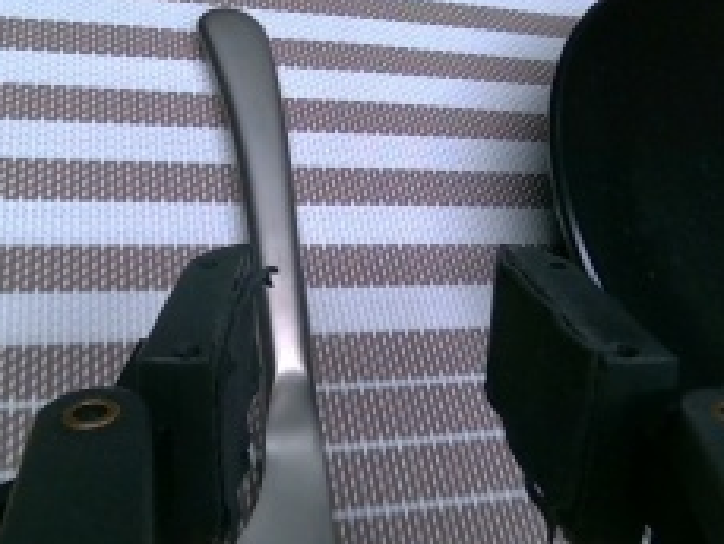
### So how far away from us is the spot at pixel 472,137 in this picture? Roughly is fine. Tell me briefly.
Maybe 8 inches.

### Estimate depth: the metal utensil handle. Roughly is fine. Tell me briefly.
About 6 inches from the camera.

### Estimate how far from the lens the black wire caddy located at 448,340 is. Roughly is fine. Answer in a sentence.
This photo doesn't show any black wire caddy.

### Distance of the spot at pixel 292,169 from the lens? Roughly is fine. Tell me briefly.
Maybe 7 inches.

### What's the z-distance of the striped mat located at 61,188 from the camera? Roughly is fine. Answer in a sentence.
The camera is 6 inches from the striped mat located at 61,188.

